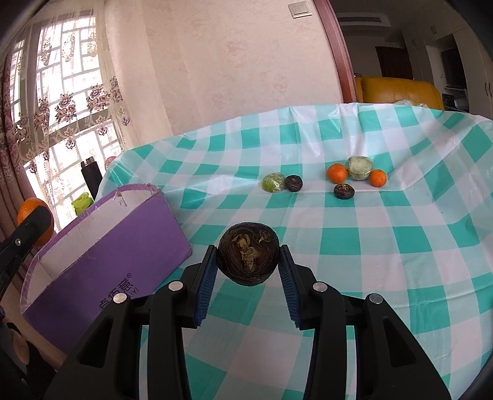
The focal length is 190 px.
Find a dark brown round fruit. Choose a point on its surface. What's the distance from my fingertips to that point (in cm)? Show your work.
Where the fingertips would meet: pixel (249, 256), depth ≈ 12.9 cm
Dark brown round fruit: pixel (249, 246), depth ≈ 10.9 cm
Forward = object depth − fingertip depth = 10.9 − 12.9 = -2.0 cm
Right of the fingertips ≈ 0.0 cm
Down from the fingertips ≈ -1.2 cm
Total distance = √(forward² + right² + down²) = √((-2.0)² + 0.0² + (-1.2)²) = 2.3 cm
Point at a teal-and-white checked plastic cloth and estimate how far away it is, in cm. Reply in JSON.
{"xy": [259, 353], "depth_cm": 14.0}
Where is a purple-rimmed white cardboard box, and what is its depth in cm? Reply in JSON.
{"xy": [127, 242], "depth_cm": 20.1}
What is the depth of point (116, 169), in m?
0.41
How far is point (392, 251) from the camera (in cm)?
19.1
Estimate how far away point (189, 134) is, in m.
0.61
